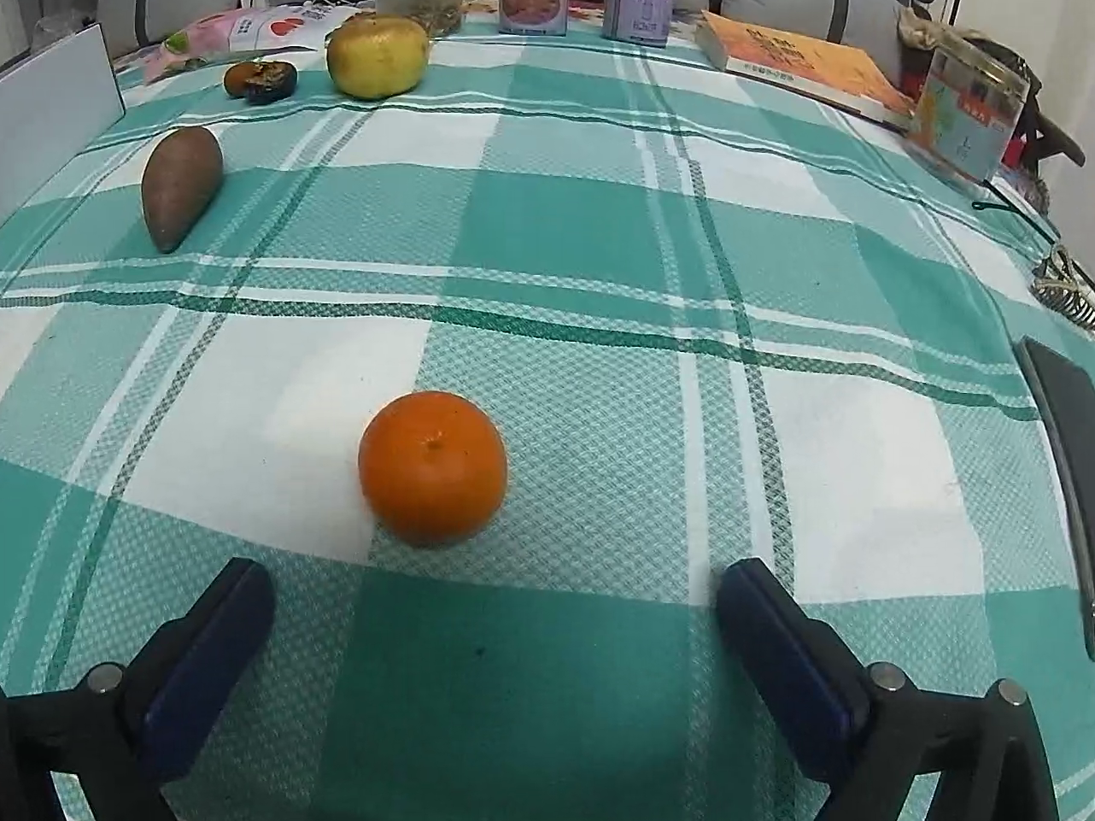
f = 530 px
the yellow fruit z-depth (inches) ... 9.8
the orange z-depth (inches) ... 4.0
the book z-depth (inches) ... 13.8
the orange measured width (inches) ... 1.2
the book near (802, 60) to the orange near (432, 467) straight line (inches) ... 20.5
